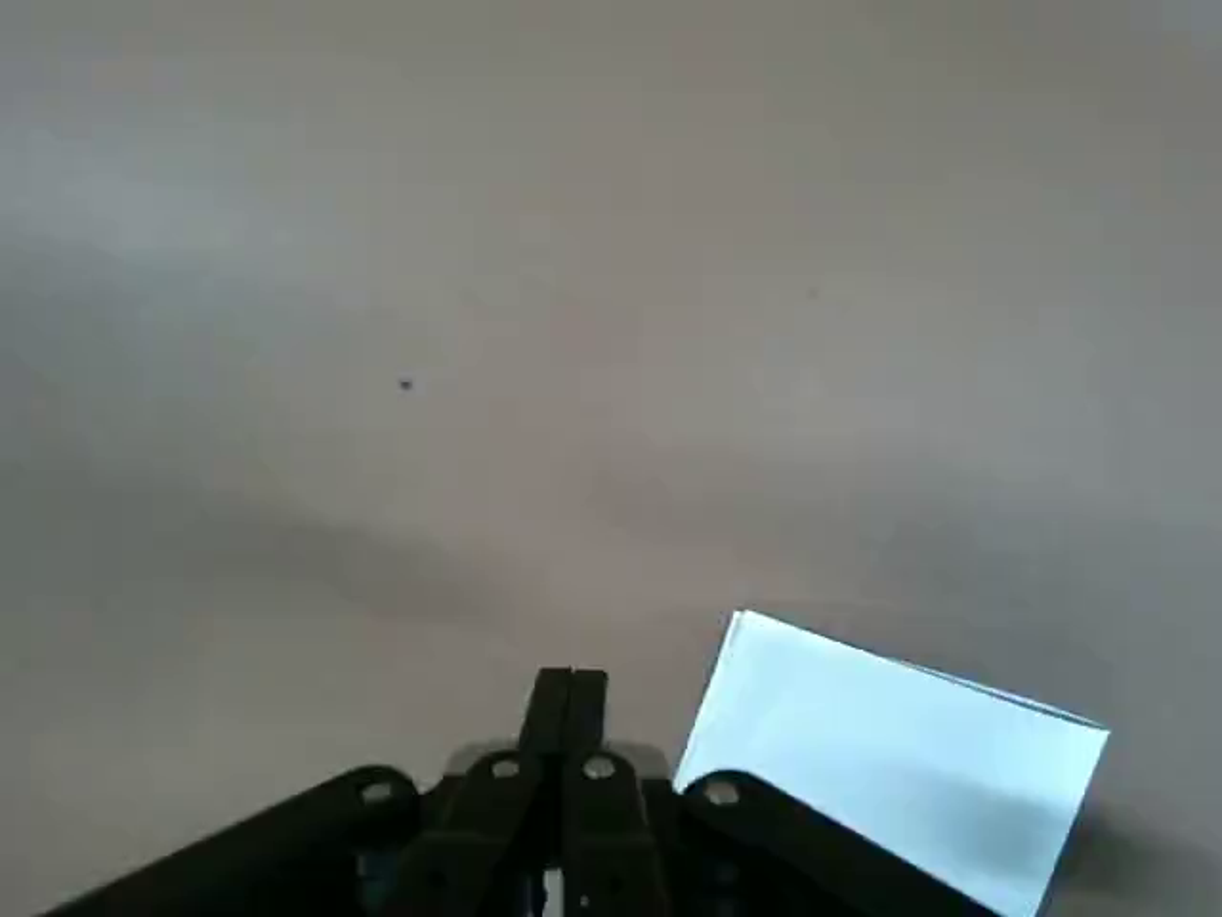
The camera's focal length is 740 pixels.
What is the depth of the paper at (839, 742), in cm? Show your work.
Actual size: about 14.7 cm
Endpoints: (706, 694), (1070, 827)
Size in the image = sqrt((1070 - 706)^2 + (827 - 694)^2) = 388 px
Depth = focal length * actual size / size in the image = 740 * 14.7 / 388 = 28.0 cm
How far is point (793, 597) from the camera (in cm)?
26.2
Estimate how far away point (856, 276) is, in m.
0.251
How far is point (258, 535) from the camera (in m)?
0.249
